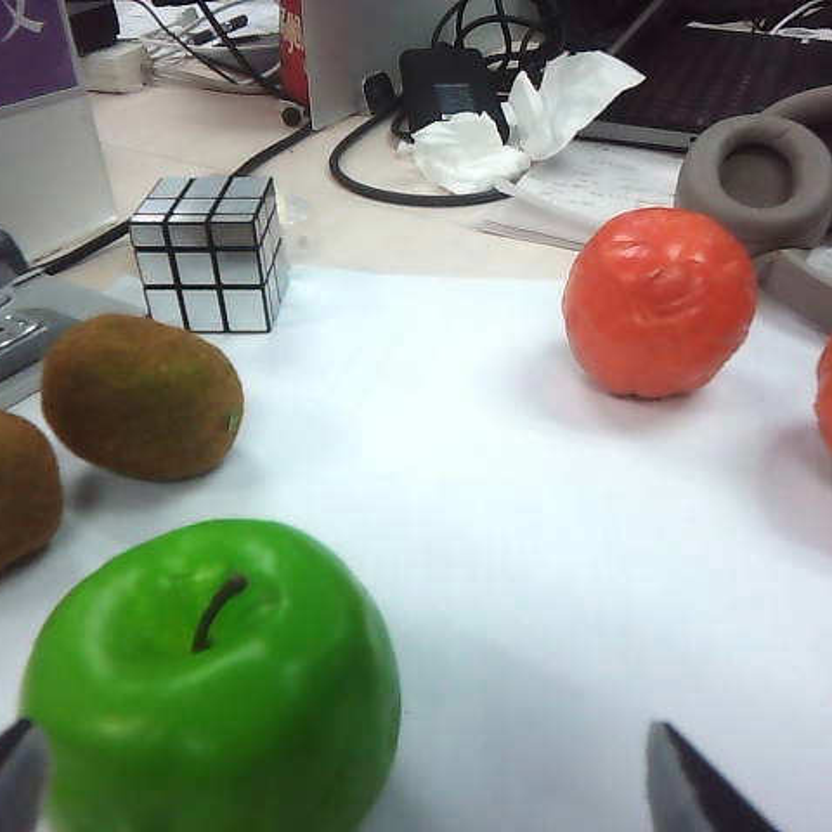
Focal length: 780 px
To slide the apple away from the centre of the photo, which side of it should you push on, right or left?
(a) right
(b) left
a

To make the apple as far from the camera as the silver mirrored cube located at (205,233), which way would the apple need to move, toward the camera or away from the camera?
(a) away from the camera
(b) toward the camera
a

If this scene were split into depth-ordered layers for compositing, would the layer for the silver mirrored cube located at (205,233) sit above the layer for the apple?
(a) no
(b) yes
a

